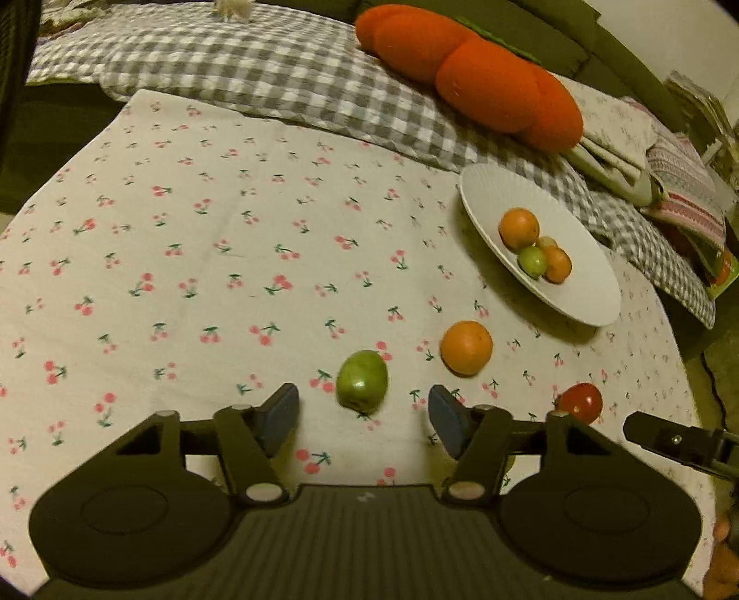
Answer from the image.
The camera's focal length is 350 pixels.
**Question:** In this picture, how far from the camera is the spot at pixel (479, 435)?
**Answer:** 8.5 cm

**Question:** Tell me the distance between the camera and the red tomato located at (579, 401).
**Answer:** 21.1 cm

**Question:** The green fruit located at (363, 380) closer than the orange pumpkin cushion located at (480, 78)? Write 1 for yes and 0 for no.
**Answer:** 1

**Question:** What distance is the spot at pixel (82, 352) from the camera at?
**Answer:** 14.2 cm

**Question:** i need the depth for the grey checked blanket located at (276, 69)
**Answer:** 30.1 cm

